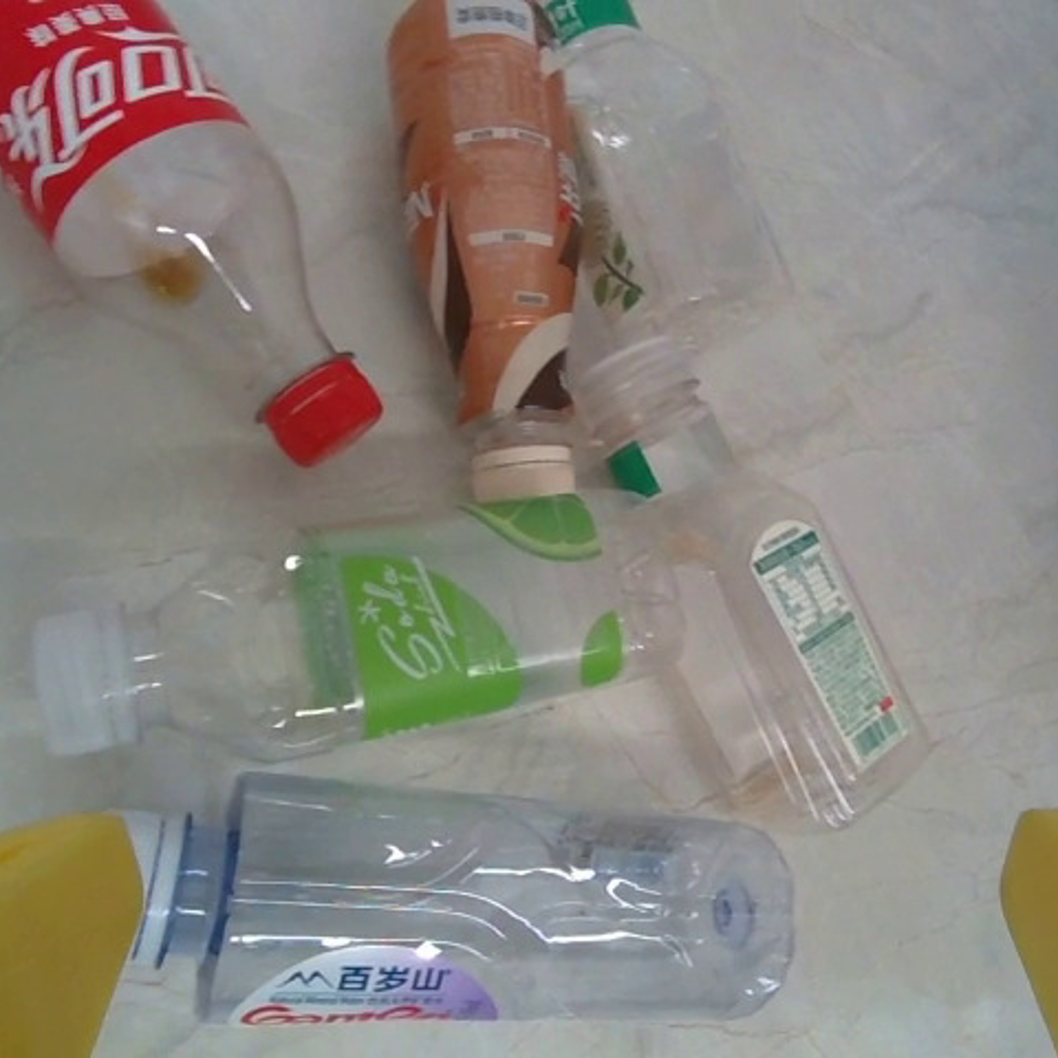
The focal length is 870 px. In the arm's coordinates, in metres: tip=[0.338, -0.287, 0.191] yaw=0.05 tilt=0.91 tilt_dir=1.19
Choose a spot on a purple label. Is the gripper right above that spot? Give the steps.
Purple label: at (382, 981)
Spot straight below the gripper: (306, 849)
Gap right in the image ≈ 0.017 m
Gap up in the image ≈ -0.028 m
Image right, in the arm's axes = (cos(yaw), sin(yaw)) = (cos(0.05), sin(0.05)) = (0.999, 0.050)
Image up, in the arm's axes = (-sin(yaw), cos(yaw)) = (-0.050, 0.999)
Move = gap right * image right + gap up * image up = 0.017 * (0.999, 0.050) + (-0.028) * (-0.050, 0.999) = (0.018, -0.027) m
Goal = tip + move = (0.338, -0.287) + (0.018, -0.027) = (0.356, -0.314) m
Length of the move = sqrt(0.018^2 + (-0.027)^2) = 0.032 m
Lined up (within 0.02 m)? 0.032 >= 0.02, so no
